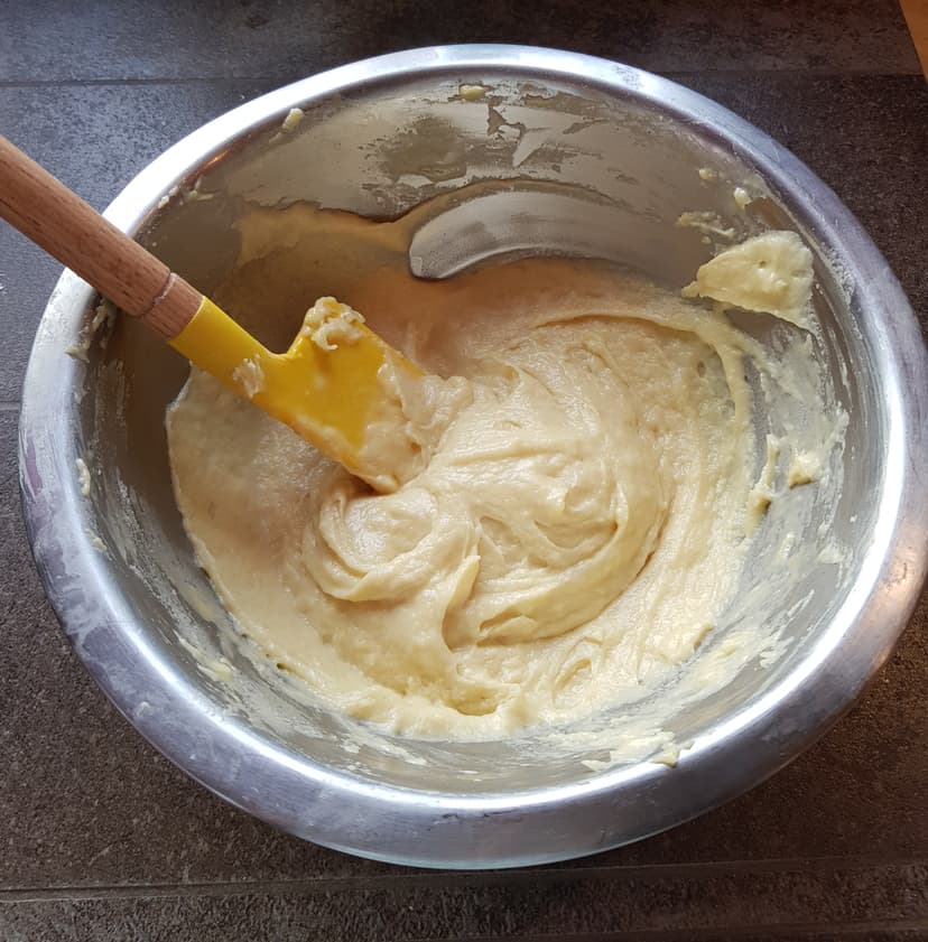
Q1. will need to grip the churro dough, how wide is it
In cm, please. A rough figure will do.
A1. 18 cm

